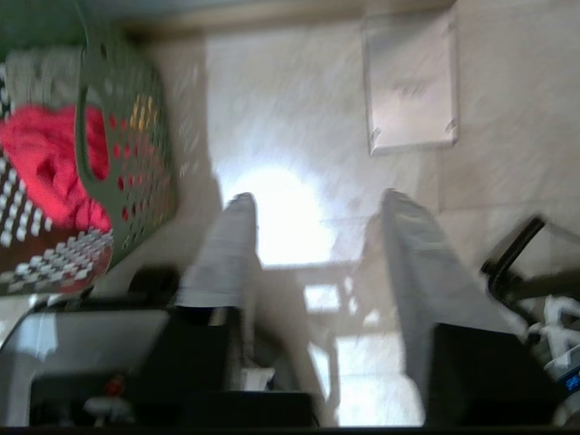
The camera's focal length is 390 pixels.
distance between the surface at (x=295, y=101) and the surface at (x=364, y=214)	243 mm.
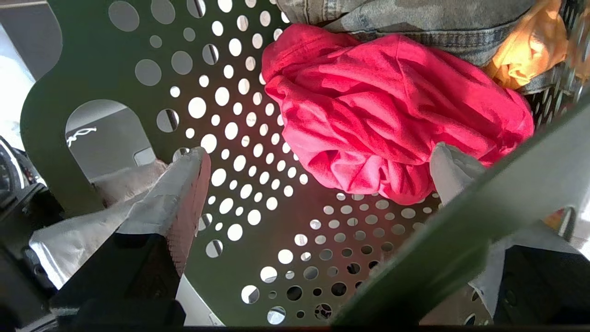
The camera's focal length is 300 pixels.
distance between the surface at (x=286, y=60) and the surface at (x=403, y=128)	116 mm.
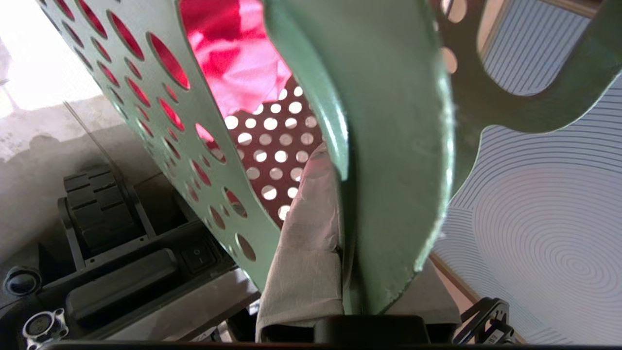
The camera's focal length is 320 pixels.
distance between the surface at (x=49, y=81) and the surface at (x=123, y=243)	208 mm.
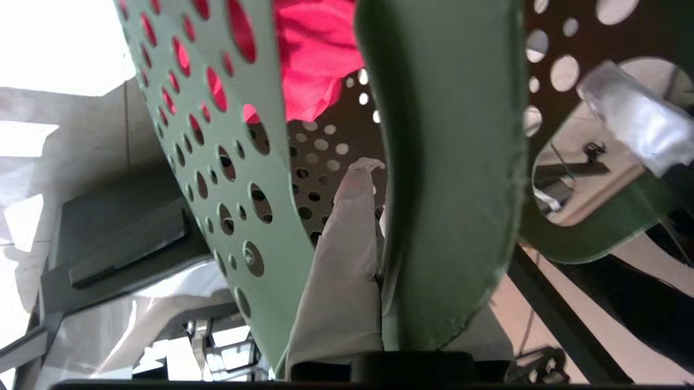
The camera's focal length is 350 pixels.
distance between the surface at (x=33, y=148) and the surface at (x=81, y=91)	100 mm.
